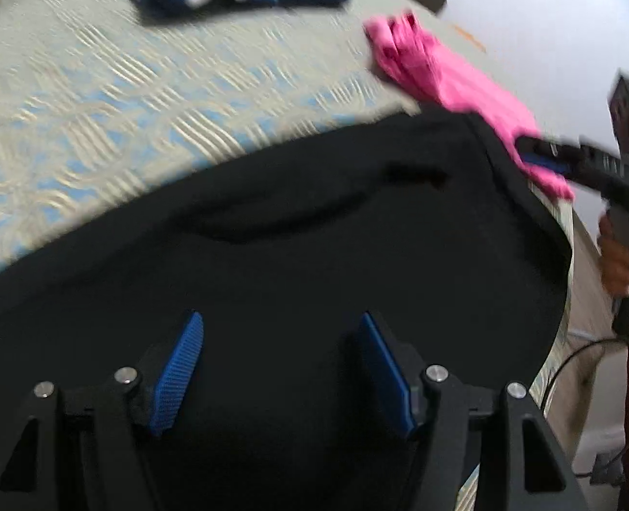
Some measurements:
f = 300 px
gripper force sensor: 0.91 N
**Please report the distance between the lens and the patterned bedspread near (x=51, y=99). (Unit: centimetres) Number only.**
14.9

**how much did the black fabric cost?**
i can't tell its price from a photo.

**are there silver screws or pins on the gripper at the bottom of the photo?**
yes, there are round silver ones on both sides of it.

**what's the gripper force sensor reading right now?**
it's reading 0.91 N.

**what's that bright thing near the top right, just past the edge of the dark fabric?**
it's a bunched-up piece of pink cloth.

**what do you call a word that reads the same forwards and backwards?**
it's called a palindrome.

